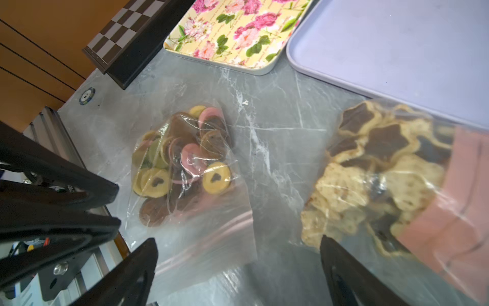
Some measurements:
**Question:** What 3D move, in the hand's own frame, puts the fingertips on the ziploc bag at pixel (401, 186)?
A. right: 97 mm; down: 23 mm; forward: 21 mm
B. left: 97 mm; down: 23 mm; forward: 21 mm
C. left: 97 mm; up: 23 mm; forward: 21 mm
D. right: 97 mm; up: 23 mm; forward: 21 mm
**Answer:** D

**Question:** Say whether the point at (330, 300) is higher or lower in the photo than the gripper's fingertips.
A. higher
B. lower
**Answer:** B

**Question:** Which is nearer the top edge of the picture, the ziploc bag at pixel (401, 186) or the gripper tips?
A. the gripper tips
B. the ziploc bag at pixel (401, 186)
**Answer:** B

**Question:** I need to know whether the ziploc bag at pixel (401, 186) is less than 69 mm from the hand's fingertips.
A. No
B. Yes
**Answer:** A

